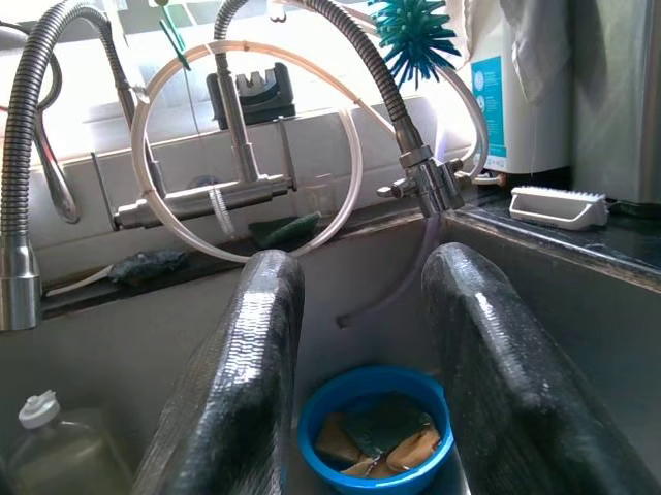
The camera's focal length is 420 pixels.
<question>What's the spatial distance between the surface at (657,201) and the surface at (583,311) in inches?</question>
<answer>~4.3in</answer>
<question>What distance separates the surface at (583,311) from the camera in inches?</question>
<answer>~11.7in</answer>
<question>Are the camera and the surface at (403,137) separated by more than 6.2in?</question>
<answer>yep</answer>
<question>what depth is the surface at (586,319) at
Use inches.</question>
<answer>~11.6in</answer>
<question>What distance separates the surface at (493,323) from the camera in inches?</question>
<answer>~2.6in</answer>
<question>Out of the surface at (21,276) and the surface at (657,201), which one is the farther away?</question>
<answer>the surface at (657,201)</answer>
